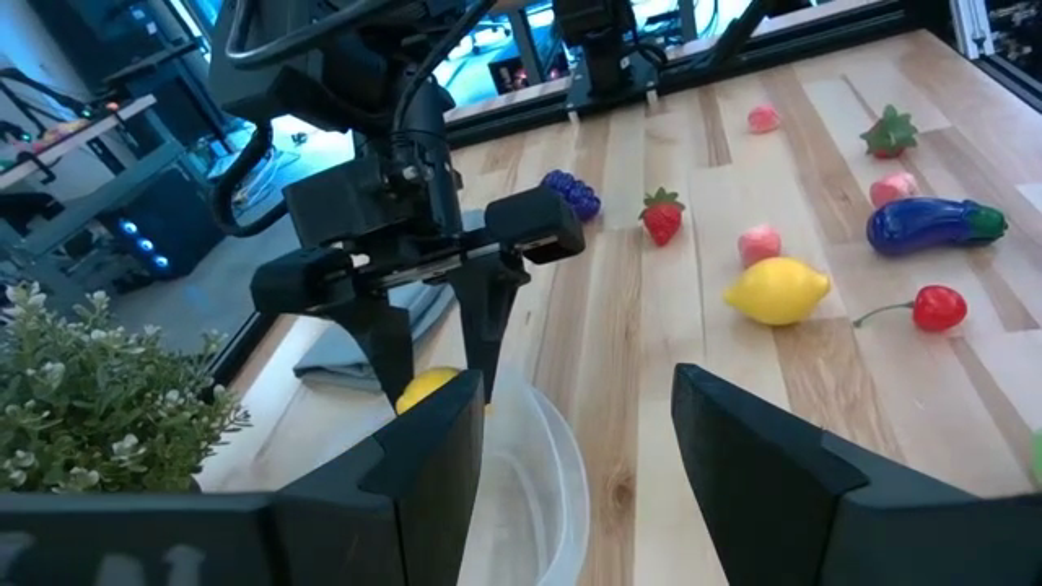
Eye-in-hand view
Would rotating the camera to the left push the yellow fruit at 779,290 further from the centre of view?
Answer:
yes
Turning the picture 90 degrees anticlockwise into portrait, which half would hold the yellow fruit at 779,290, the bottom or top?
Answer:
top
